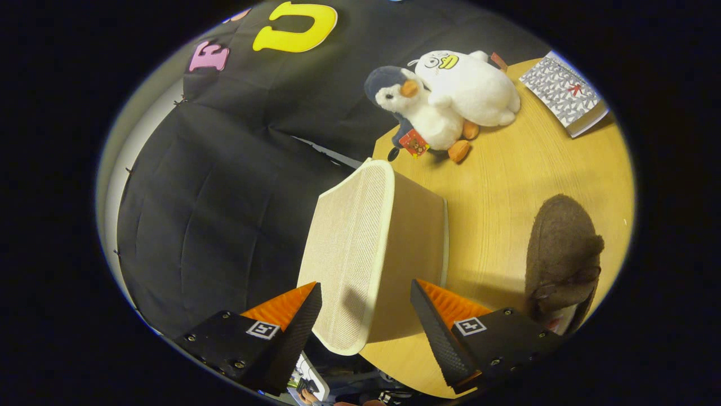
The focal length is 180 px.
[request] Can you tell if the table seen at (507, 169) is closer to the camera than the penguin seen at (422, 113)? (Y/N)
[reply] Y
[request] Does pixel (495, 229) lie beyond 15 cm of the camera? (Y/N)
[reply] Y
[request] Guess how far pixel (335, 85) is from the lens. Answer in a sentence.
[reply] I'd say 53.0 cm.
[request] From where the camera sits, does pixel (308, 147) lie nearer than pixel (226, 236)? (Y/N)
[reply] N
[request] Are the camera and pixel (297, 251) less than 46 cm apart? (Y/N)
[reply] N
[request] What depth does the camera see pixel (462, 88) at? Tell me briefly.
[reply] 19.3 cm from the camera.
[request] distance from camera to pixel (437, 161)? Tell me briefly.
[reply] Roughly 37.5 cm from the viewpoint.
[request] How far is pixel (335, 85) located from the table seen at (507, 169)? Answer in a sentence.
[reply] I get 64.3 cm.
